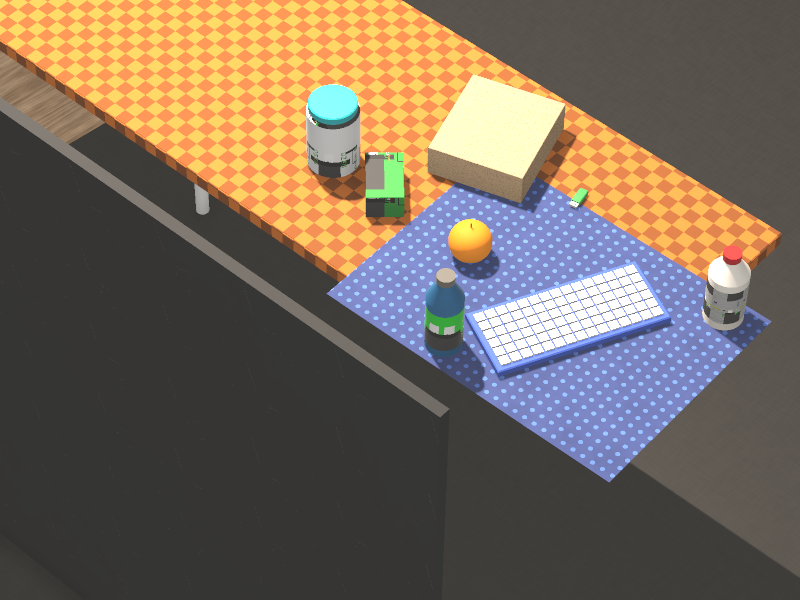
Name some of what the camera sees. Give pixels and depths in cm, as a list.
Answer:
- jar (333, 131): 431.0 cm
- box (384, 184): 432.8 cm

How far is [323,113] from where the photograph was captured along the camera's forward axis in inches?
169.37

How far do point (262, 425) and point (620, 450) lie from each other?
548 millimetres

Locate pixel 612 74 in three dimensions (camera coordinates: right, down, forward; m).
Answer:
(0.474, -0.503, 5.885)

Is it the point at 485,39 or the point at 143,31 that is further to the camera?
the point at 485,39

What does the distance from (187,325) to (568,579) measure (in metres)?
1.289

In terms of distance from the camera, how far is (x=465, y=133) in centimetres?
438.8

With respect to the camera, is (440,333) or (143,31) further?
(143,31)

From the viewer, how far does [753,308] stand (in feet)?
17.853

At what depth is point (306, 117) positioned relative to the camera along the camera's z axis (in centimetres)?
433.4

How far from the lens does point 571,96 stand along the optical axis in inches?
229.85

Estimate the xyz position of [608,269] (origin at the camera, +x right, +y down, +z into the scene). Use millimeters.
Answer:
(336, -49, 4258)

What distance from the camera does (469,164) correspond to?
4.353m

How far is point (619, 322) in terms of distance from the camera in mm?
4182

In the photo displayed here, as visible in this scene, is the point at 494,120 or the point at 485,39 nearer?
the point at 494,120

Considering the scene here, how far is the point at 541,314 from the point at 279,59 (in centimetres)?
73.4

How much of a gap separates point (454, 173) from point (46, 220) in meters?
0.702

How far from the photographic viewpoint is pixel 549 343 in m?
4.151
